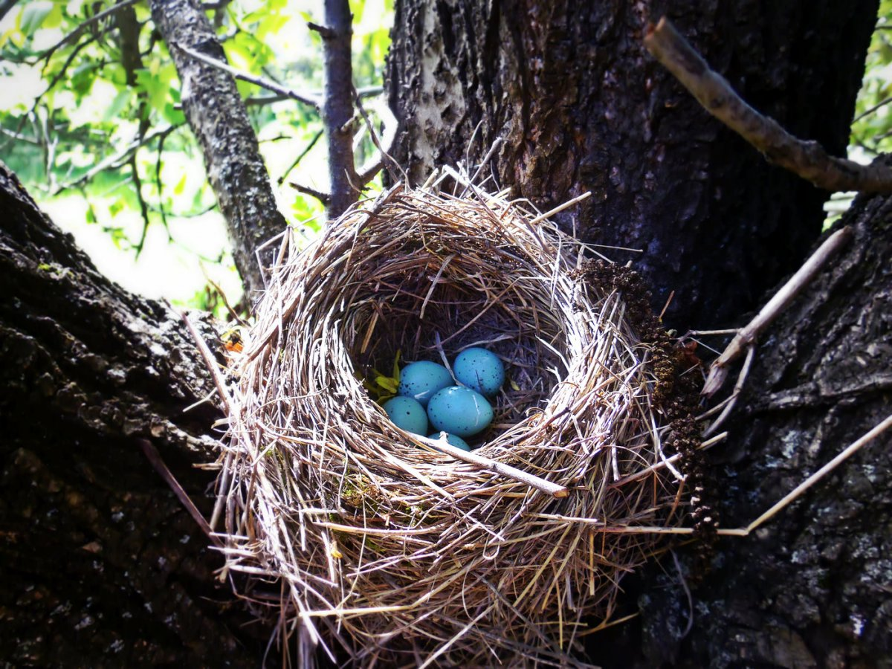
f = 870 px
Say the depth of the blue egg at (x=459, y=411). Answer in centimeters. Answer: Looks like 39.0 centimeters.
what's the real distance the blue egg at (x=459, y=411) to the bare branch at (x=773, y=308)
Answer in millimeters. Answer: It's about 147 millimeters.
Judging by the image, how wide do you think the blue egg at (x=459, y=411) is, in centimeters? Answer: Close to 2.2 centimeters.
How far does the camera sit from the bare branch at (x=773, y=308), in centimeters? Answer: Approximately 29.9 centimeters.
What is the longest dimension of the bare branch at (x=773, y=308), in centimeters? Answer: That's around 7.6 centimeters.
